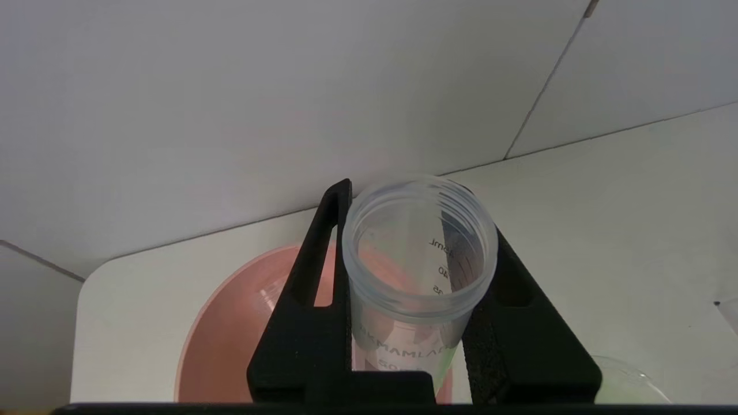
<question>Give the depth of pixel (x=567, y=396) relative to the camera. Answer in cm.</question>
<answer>6.4 cm.</answer>
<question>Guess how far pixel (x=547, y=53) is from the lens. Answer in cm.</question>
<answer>25.2 cm.</answer>
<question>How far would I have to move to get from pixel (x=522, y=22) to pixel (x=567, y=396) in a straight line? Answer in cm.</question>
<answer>22.0 cm.</answer>
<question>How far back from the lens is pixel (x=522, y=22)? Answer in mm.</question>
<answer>221 mm.</answer>
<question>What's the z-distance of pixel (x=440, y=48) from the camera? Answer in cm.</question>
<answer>22.1 cm.</answer>
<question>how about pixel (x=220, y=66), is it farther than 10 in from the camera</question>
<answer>No.</answer>
